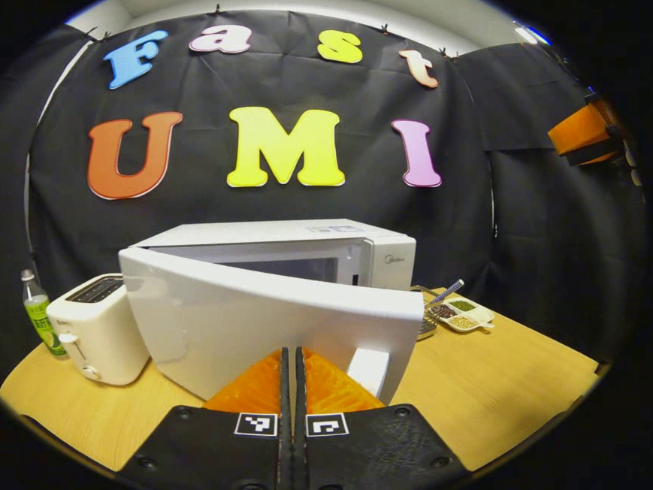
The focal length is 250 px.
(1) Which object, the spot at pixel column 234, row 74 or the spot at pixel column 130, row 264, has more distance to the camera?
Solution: spot at pixel column 234, row 74
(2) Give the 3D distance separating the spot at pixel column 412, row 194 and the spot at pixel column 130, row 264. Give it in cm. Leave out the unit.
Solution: 78.3
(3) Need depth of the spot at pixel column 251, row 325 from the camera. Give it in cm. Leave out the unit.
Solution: 15.0
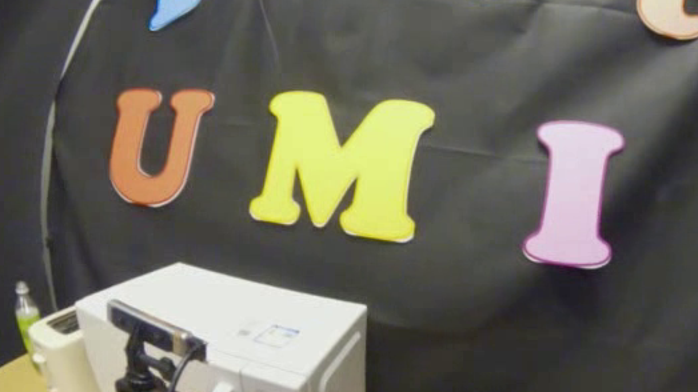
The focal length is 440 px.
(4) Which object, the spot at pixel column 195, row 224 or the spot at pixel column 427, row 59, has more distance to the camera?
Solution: spot at pixel column 195, row 224
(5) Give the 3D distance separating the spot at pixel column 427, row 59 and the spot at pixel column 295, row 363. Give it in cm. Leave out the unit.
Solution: 65.6
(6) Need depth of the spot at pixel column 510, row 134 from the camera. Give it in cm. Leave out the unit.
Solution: 75.0
